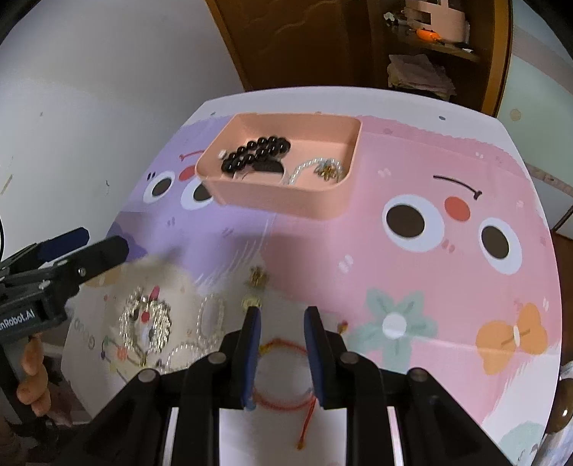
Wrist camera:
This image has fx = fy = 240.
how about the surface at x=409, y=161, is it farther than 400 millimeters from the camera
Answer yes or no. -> No
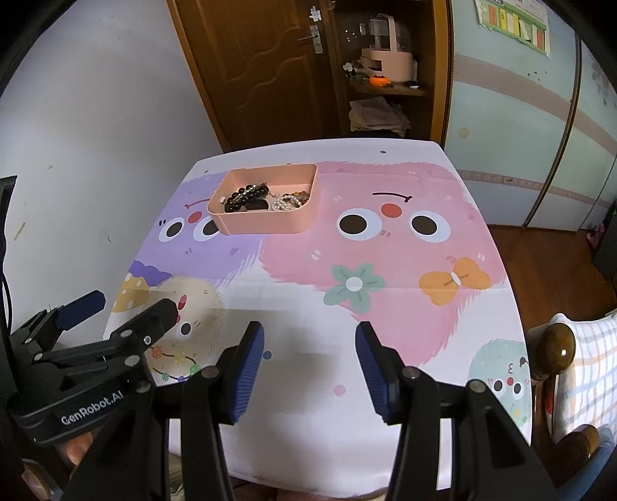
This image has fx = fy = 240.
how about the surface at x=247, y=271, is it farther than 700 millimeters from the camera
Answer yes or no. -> No
